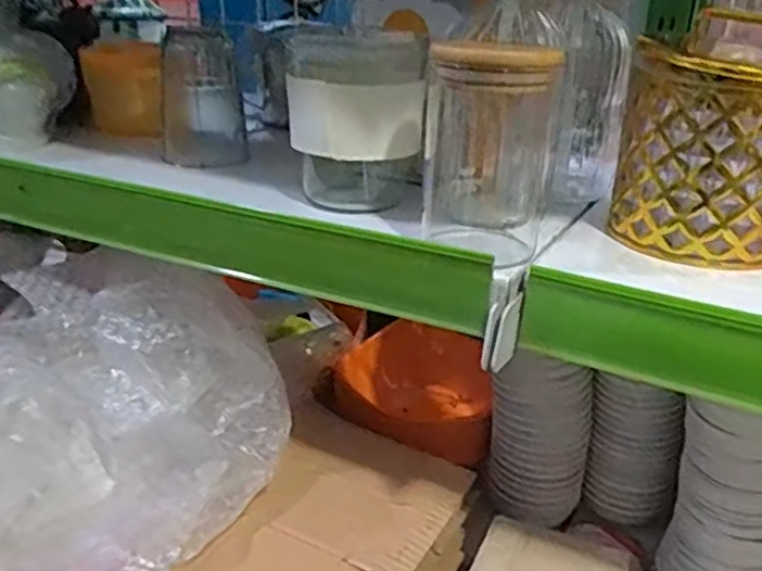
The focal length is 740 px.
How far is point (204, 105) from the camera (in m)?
0.529
